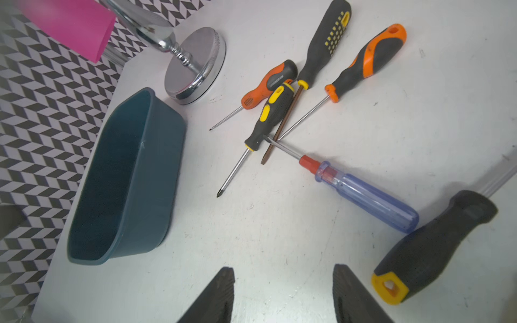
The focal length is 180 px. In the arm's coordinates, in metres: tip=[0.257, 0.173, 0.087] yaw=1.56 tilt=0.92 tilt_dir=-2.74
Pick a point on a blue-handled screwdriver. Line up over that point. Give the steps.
Blue-handled screwdriver: pixel (363, 196)
Spot straight below the gripper: (312, 259)
Gap right in the image ≈ 0.048 m
Gap up in the image ≈ 0.046 m
Image right, in the arm's axes = (cos(yaw), sin(yaw)) = (cos(1.56), sin(1.56)) = (0.011, 1.000)
Image up, in the arm's axes = (-sin(yaw), cos(yaw)) = (-1.000, 0.011)
Move = gap right × image right + gap up × image up = 0.048 × (0.011, 1.000) + 0.046 × (-1.000, 0.011) = (-0.045, 0.049) m
Target = tip + move = (0.257, 0.173) + (-0.045, 0.049) = (0.212, 0.222) m
Length of the move = √((-0.045)² + 0.049²) = 0.067 m
Already lined up (within 0.02 m)? 0.067 ≥ 0.02, so no
